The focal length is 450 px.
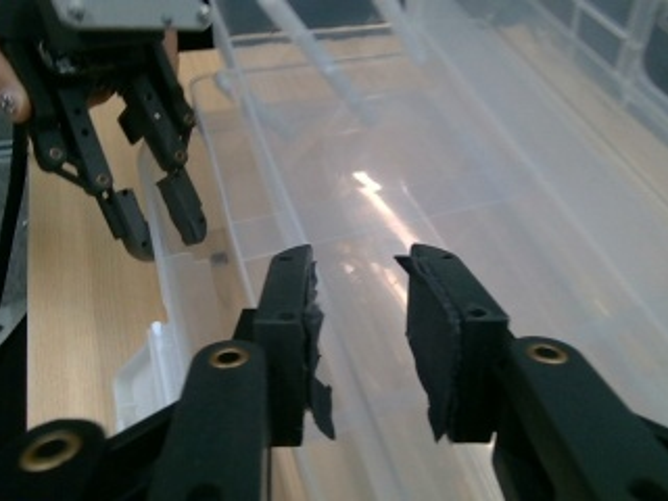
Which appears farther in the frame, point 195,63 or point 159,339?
point 195,63

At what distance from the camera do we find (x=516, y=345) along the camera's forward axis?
0.234ft

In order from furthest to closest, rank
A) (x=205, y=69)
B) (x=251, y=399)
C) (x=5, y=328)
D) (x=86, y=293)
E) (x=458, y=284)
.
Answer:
(x=205, y=69), (x=5, y=328), (x=86, y=293), (x=458, y=284), (x=251, y=399)

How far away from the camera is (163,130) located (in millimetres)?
234

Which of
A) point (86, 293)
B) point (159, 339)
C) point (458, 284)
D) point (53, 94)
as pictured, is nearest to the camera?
point (458, 284)

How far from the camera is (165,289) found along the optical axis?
0.642 ft

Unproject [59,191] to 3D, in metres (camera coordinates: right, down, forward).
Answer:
(-0.212, -0.046, 0.343)

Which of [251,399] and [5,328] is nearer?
[251,399]

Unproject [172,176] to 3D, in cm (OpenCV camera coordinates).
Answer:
(-8.6, -3.9, 23.8)

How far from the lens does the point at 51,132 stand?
0.681 ft

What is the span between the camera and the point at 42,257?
0.309 metres

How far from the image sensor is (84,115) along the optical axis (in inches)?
8.30

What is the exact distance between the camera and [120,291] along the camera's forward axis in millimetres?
302

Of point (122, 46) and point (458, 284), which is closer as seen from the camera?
point (458, 284)

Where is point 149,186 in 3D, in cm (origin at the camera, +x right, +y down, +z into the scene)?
(-9.7, -3.3, 23.5)

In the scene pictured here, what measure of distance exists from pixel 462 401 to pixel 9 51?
9.06 inches

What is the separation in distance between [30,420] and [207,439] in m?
0.260

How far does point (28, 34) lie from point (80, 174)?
0.063 meters

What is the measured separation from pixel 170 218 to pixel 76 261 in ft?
0.370

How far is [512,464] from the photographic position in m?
0.069

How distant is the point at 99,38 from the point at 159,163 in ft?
0.217

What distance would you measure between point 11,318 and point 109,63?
0.263 meters

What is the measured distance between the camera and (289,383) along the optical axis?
0.077 metres
